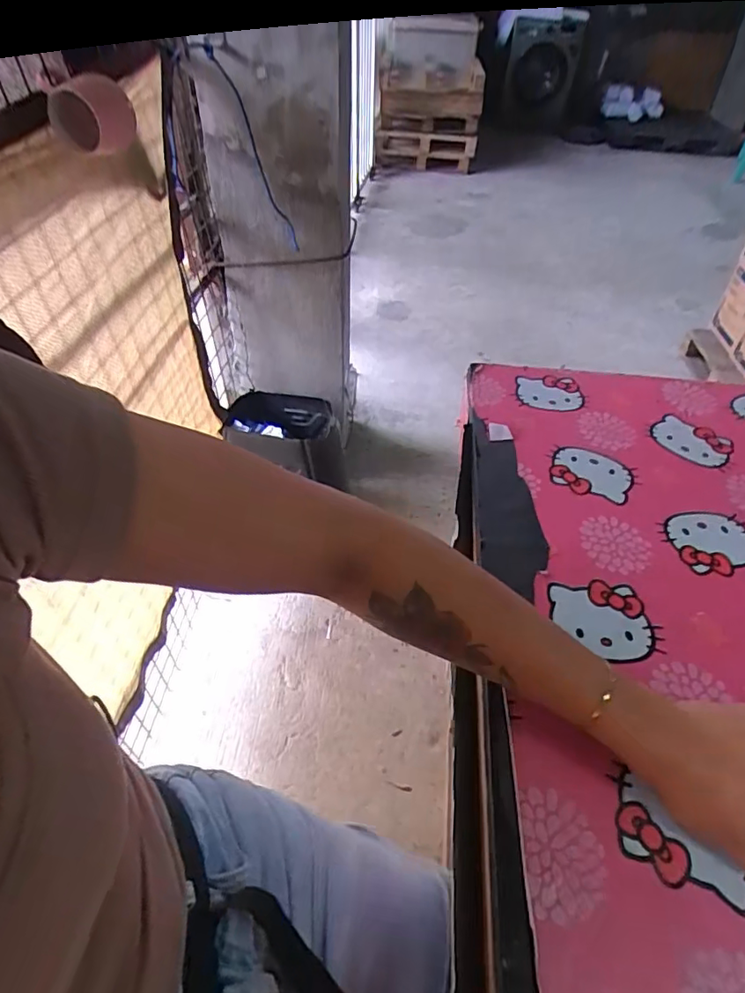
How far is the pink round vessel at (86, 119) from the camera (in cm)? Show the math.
Edges: (47, 113), (135, 113)
Real size ~ 12.1 cm
Size in the image = 135 - 47 = 88 px
Focal length ~ 540 px
Depth = focal length * real size / size in the image = 540 * 12.1 / 88 = 74.2 cm
